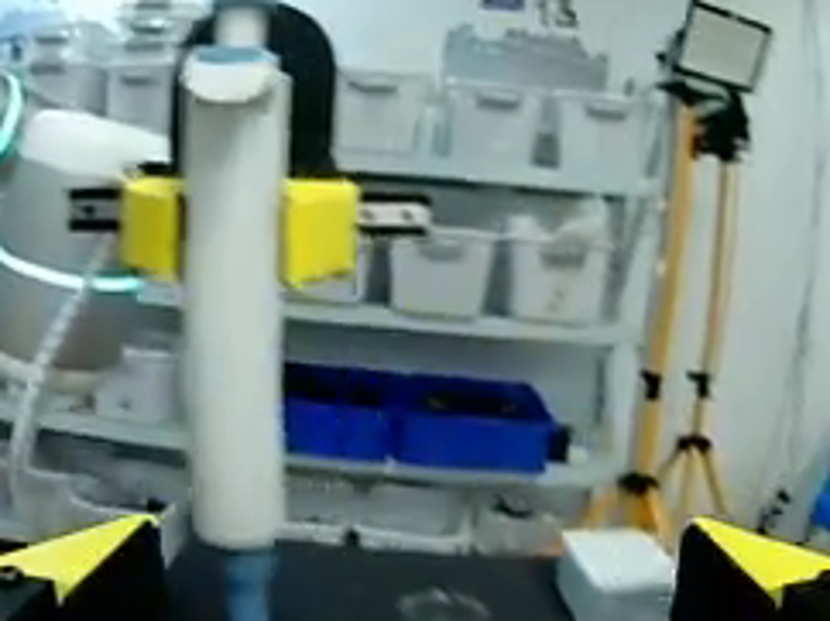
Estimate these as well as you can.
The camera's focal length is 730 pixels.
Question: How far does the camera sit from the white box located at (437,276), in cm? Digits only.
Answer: 188.3

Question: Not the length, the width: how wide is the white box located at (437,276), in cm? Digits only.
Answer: 25.0

